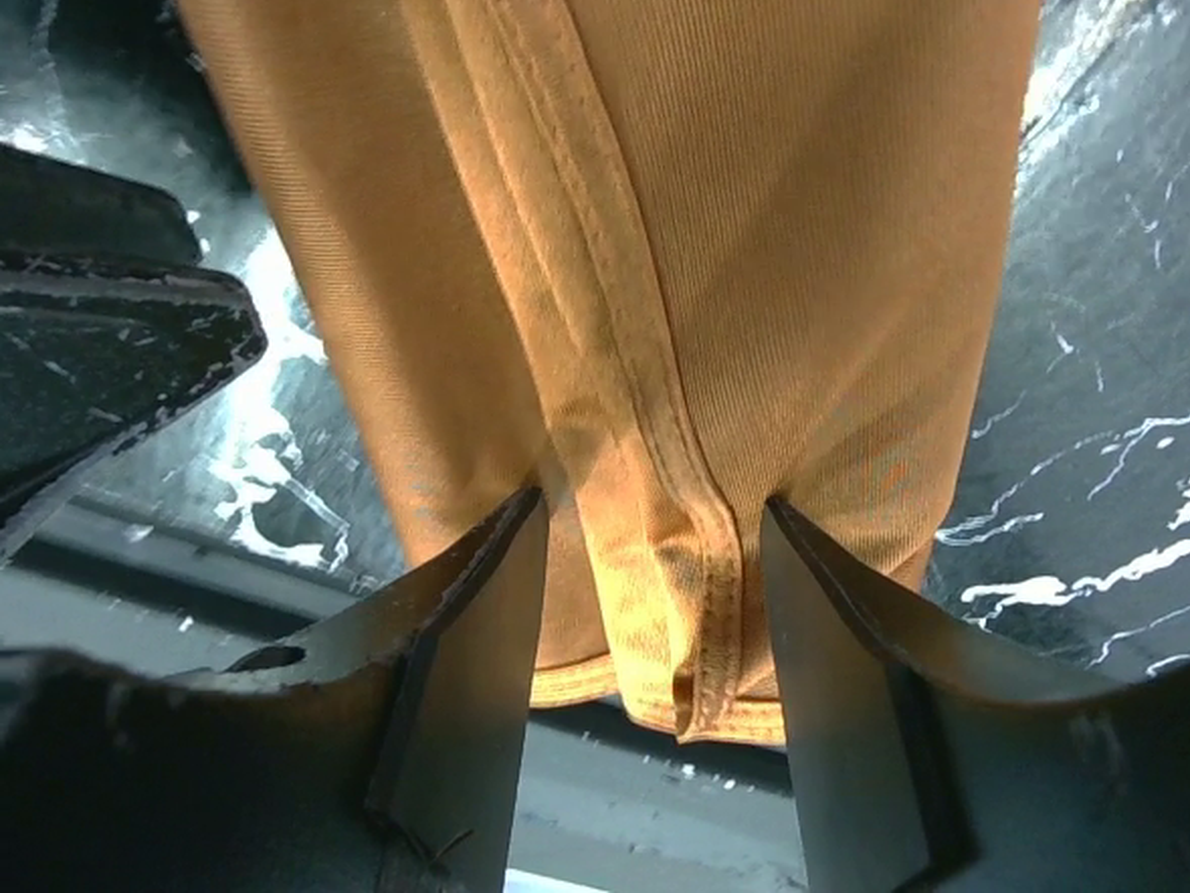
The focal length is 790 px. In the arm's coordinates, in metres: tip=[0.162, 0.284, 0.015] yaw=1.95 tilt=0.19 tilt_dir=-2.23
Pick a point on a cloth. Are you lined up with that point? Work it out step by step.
Cloth: at (639, 201)
Spot straight below the gripper: (645, 519)
Error right in the picture: about 0.001 m
Error up in the picture: about 0.066 m
Picture right, in the arm's axes = (cos(yaw), sin(yaw)) = (cos(1.95), sin(1.95)) = (-0.370, 0.929)
Picture up, in the arm's axes = (-sin(yaw), cos(yaw)) = (-0.929, -0.370)
Move = error right * picture right + error up * picture up = 0.001 * (-0.370, 0.929) + 0.066 * (-0.929, -0.370) = (-0.062, -0.023) m
Target = tip + move = (0.162, 0.284) + (-0.062, -0.023) = (0.100, 0.261) m
Distance to move = sqrt((-0.062)^2 + (-0.023)^2) = 0.066 m
Lined up (within 0.02 m)? 0.066 >= 0.02, so no
